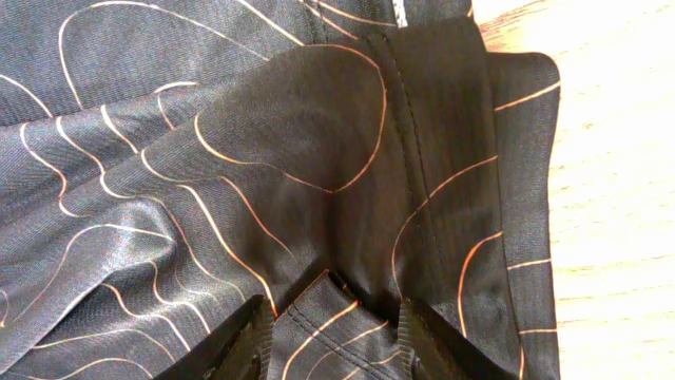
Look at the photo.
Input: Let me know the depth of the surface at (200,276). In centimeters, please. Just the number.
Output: 11.1
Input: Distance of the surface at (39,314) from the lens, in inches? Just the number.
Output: 4.9
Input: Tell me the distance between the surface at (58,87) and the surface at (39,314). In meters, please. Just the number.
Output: 0.084
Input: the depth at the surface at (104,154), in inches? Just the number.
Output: 4.0
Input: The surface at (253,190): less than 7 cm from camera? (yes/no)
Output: No
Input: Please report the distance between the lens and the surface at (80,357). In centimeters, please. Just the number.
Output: 13.1
